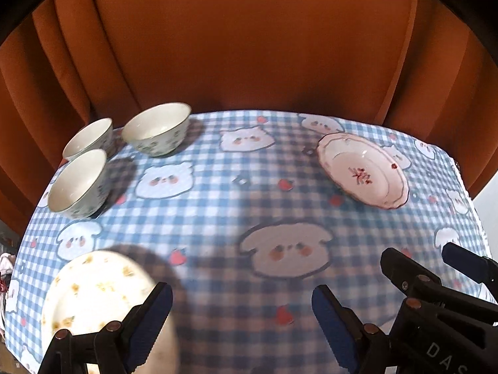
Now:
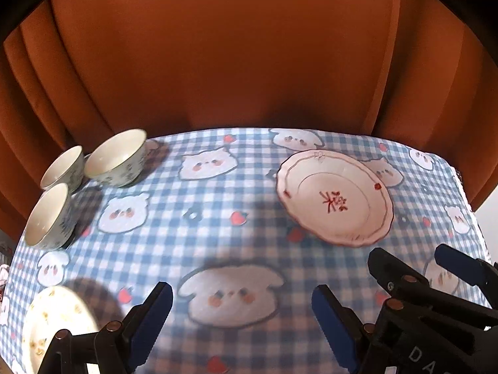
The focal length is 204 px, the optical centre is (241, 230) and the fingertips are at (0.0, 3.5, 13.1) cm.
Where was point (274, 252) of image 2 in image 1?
[320, 213]
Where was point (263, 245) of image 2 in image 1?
[310, 207]
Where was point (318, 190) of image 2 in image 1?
[347, 166]
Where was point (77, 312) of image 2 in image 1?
[126, 276]
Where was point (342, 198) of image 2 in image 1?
[366, 174]
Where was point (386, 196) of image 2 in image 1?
[401, 174]
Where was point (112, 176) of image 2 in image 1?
[157, 141]
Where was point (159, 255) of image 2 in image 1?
[213, 216]
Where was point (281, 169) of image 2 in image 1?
[319, 146]
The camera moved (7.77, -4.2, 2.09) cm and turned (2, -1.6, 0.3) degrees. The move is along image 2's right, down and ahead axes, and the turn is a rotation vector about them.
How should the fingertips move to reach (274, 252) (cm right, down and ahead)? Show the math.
Match in image 1: (320, 213)
Lens distortion: too large to triangulate
Depth by eye: about 24.5 cm
Right of the camera: about 4.0 cm
Down from the camera: about 2.8 cm
Offset = (right, down, depth) - fingertips = (4.0, 2.8, 24.5) - (0.0, 3.5, 13.1) = (4.0, -0.7, 11.4) cm
Between the fingers? no
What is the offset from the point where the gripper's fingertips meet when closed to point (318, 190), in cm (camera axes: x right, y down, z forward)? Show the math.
Match in image 1: (347, 166)
Lens distortion: too large to triangulate
Depth by eye: about 28.5 cm
Right of the camera: about 11.5 cm
Down from the camera: about -5.9 cm
Offset = (right, down, depth) - fingertips = (11.5, -5.9, 28.5) - (0.0, 3.5, 13.1) = (11.5, -9.4, 15.4) cm
Between the fingers? no
